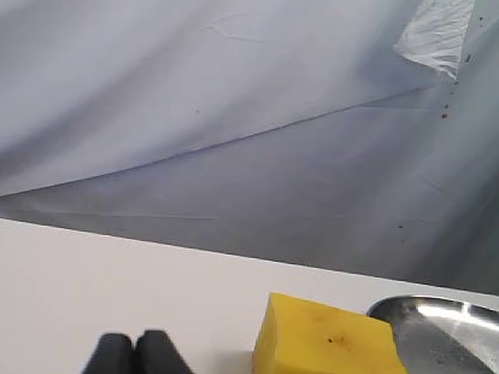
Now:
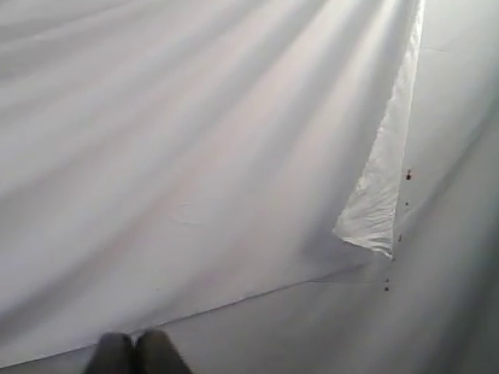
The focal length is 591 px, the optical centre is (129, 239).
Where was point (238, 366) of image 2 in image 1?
[276, 194]
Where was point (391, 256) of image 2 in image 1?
[455, 78]
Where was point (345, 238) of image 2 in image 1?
[407, 55]
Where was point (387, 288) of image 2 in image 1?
[445, 115]
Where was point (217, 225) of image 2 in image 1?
[266, 38]
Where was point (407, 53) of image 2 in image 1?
out of view
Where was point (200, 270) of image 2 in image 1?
[244, 91]
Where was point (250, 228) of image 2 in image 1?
[302, 43]
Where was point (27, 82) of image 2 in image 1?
out of view
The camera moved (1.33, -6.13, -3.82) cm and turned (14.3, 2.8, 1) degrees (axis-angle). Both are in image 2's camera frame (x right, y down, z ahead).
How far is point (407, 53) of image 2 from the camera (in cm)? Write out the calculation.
In image 1: out of view, so can't triangulate
Depth by eye ≈ 125.3 cm
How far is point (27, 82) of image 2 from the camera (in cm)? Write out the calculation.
In image 1: out of view, so can't triangulate
Depth by eye ≈ 111.4 cm
